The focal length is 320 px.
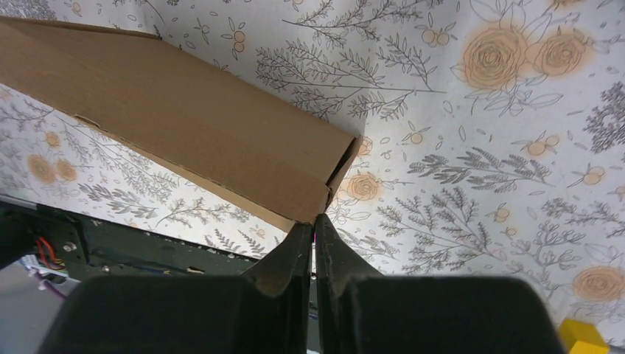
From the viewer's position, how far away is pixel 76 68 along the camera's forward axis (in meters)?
0.165

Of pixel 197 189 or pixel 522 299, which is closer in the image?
pixel 522 299

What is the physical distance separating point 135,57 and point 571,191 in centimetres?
33.7

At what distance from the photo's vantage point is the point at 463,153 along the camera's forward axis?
0.259 meters

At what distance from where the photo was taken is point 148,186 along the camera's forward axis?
361 mm

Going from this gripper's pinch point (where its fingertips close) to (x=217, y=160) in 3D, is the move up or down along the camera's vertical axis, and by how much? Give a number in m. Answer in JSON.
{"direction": "up", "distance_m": 0.028}

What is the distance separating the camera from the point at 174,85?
19.4 cm

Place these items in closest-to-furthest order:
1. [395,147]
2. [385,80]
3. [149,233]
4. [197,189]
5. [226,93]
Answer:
[226,93], [385,80], [395,147], [197,189], [149,233]

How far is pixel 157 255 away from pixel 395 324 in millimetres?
438

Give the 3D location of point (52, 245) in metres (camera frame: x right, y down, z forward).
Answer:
(-0.369, 0.092, 0.443)

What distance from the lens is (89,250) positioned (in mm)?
435

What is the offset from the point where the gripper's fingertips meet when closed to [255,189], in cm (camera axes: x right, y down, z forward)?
(-2.8, -1.4, 0.6)

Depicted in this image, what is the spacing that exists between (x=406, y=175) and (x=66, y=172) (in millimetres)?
400

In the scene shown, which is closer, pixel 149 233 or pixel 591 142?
pixel 591 142

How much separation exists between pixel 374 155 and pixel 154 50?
0.196m

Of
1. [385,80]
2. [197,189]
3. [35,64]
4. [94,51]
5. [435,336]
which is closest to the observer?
[435,336]

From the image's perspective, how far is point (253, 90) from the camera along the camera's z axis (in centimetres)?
26.5

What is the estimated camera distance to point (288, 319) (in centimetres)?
4.8

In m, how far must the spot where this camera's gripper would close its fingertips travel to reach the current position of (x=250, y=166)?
0.041

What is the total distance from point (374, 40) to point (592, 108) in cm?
16.3

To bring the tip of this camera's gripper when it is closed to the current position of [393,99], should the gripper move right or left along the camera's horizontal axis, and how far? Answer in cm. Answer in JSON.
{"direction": "right", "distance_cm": 6.3}

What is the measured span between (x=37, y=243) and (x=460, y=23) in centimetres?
56.9

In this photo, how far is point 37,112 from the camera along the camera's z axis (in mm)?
357

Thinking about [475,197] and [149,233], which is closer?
[475,197]

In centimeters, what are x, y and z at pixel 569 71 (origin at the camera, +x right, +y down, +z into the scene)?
(17.6, -7.5, 21.8)

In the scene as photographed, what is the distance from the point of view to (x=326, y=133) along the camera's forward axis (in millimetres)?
243

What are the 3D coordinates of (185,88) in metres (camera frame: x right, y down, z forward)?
(-0.081, -0.057, 0.197)
